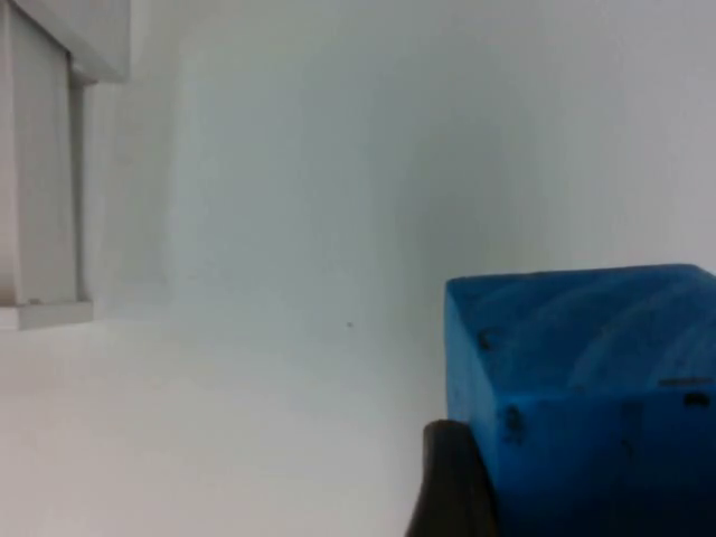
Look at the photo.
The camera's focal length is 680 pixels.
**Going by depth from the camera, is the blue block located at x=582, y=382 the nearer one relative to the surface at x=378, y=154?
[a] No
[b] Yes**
[b] Yes

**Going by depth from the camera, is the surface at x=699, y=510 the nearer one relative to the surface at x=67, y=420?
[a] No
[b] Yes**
[b] Yes

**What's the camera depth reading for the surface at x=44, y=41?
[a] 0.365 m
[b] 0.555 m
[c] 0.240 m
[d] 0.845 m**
[a] 0.365 m

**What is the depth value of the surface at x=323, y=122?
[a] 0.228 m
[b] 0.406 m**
[b] 0.406 m

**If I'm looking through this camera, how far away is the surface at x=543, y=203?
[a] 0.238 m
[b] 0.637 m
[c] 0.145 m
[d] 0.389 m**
[d] 0.389 m

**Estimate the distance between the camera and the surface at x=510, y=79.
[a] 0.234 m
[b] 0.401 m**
[b] 0.401 m

